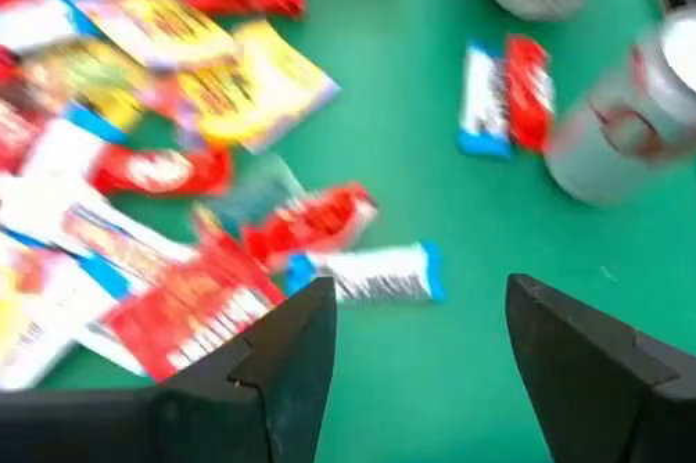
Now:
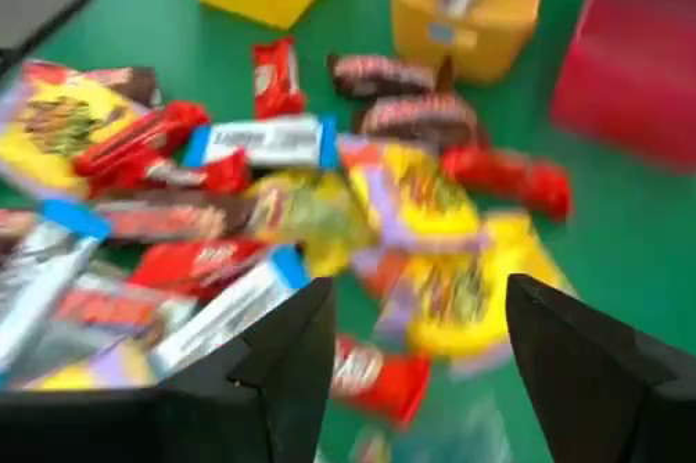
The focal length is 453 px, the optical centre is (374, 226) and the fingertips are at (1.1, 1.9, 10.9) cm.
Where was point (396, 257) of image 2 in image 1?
[168, 80]
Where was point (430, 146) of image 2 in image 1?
out of view
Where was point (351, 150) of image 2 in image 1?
[95, 9]
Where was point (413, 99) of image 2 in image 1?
out of view
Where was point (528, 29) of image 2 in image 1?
out of view
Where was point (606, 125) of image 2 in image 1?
out of view
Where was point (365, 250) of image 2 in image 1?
[142, 85]
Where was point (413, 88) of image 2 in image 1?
out of view
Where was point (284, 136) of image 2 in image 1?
[34, 20]
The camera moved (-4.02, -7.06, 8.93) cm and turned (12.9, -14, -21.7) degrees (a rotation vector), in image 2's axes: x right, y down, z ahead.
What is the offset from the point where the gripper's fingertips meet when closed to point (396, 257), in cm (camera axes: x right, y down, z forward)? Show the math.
Same point in image 1: (168, 80)
Lens distortion: small
Without the rotation = (168, 80) rotated by (-12.9, 14, 21.7) degrees = (337, 152)
Parallax in y = 152 − 257 = -105 px
Pixels from centre = 152 − 226 = -74 px
Depth = (focal length × move down − pixels from centre × move ahead) ÷ parallax = (453 × (-7.06) − (-74) × 8.93) ÷ (-105) = (-3198.18 − (-660.82)) ÷ (-105) = -2537.36 ÷ (-105) = 24.2 cm
Right of the camera = (x − centre x) × depth ÷ focal length = (396 − 374) × 24.2 ÷ 453 = 1.2 cm
Down from the camera = (y − centre y) × depth ÷ focal length = (257 − 226) × 24.2 ÷ 453 = 1.7 cm
Offset = (right, down, depth) − fingertips = (1.2, 1.7, 24.2) − (1.1, 1.9, 10.9) = (0.1, -0.2, 13.3) cm
Between the fingers? no
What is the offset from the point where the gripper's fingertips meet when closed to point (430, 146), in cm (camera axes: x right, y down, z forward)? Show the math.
Same point in image 1: out of view, so can't triangulate
Depth by eye ≈ 29.3 cm
Right of the camera = (x − centre x) × depth ÷ focal length = (430 − 374) × 29.3 ÷ 453 = 3.6 cm
Down from the camera = (y − centre y) × depth ÷ focal length = (146 − 226) × 29.3 ÷ 453 = -5.2 cm
Offset = (right, down, depth) − fingertips = (3.6, -5.2, 29.3) − (1.1, 1.9, 10.9) = (2.5, -7.1, 18.4) cm
Between the fingers? no
